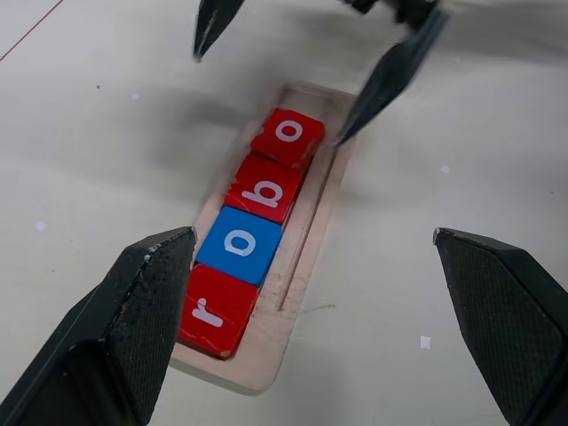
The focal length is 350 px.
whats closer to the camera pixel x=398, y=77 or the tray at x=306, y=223 Pixel x=398, y=77.
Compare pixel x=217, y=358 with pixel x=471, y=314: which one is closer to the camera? Pixel x=471, y=314.
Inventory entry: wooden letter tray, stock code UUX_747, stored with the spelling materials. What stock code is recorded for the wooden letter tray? UUX_747
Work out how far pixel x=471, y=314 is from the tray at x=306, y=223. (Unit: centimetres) Roughly 9.6 cm.
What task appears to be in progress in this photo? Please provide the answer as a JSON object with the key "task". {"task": "arranging letter blocks in a wooden tray"}
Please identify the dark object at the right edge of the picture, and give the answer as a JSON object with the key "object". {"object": "gripper finger"}
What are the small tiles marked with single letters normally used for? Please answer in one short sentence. They are normally used for learning letters and spelling words.
